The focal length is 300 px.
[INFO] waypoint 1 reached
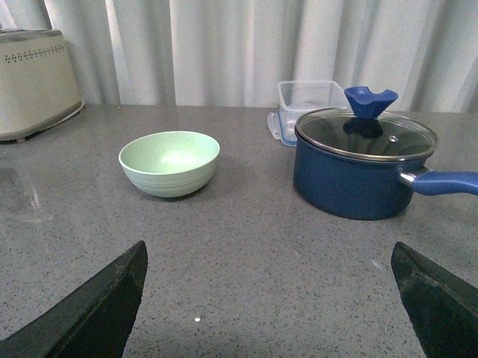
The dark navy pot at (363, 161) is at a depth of 0.307 m.
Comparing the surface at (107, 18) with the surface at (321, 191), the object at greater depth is the surface at (107, 18).
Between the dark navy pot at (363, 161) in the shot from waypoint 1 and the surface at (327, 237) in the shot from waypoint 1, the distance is 0.091 m.
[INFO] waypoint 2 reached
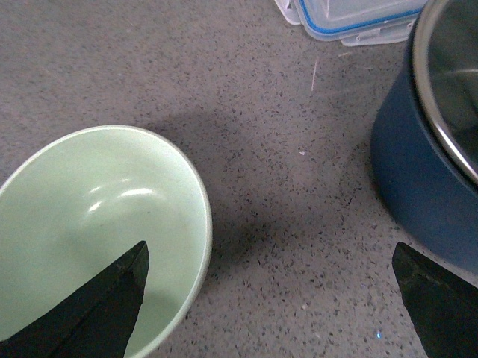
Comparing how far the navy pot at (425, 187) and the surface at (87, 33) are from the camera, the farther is the surface at (87, 33).
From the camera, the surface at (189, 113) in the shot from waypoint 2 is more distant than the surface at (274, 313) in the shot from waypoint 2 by 0.053 m.
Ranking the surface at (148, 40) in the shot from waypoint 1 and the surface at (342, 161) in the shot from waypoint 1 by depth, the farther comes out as the surface at (148, 40) in the shot from waypoint 1.
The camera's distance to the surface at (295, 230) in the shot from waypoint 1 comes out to 0.339 m.
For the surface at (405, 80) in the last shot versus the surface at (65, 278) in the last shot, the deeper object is the surface at (65, 278) in the last shot.
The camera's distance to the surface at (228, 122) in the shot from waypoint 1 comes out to 0.656 m.
